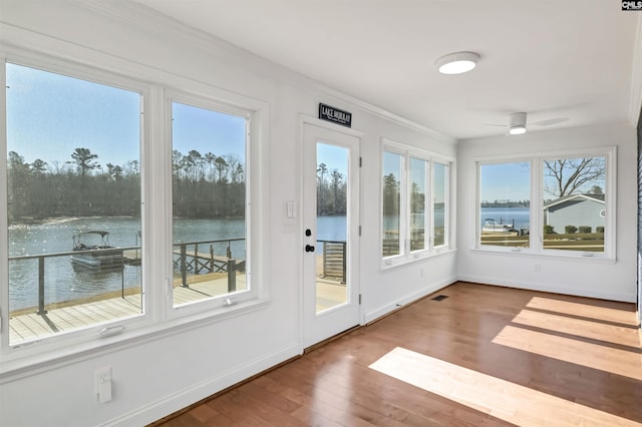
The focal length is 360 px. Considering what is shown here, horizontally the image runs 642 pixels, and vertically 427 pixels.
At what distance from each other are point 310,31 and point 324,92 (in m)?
1.04

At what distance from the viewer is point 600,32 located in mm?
2303

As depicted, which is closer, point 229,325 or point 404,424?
point 404,424

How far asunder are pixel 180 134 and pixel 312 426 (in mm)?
2054

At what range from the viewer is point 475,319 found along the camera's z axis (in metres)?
4.25

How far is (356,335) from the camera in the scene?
146 inches

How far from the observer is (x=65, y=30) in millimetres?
1825

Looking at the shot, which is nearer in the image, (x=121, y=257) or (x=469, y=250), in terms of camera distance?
(x=121, y=257)

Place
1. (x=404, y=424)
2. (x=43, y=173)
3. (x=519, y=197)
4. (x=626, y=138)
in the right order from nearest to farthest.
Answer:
(x=43, y=173), (x=404, y=424), (x=626, y=138), (x=519, y=197)

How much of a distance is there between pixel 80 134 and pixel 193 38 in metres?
0.96

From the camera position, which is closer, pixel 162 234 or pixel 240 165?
pixel 162 234

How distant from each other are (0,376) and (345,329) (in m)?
2.79

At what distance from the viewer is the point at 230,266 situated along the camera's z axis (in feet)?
8.88

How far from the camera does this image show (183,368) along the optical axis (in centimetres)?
235

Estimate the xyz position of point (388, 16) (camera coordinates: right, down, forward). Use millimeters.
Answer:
(408, -1187, 2141)

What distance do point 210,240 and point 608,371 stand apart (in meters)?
3.35

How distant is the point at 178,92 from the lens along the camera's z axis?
235cm

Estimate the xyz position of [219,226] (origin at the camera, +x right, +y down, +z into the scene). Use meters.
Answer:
(-0.75, 0.09, 2.62)

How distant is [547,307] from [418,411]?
11.0ft

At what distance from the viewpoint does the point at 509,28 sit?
227 cm

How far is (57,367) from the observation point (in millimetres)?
1807

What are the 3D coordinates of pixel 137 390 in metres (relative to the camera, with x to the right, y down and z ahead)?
(-1.09, 1.06, 2.12)

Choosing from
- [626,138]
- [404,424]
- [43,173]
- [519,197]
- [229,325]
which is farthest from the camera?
[519,197]
